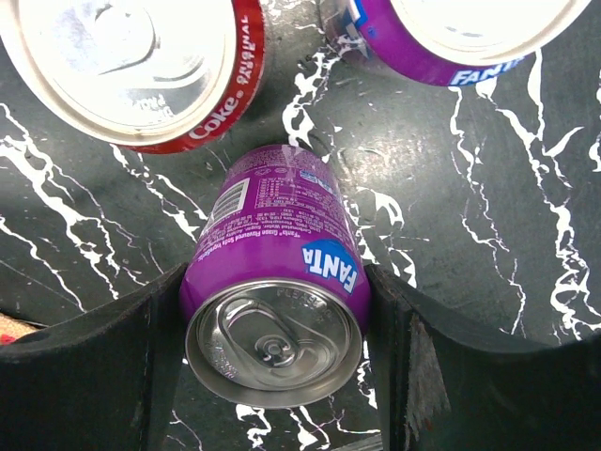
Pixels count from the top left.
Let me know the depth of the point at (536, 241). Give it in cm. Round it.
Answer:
24
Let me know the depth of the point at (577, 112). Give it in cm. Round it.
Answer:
21
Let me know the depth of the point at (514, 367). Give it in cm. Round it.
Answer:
5
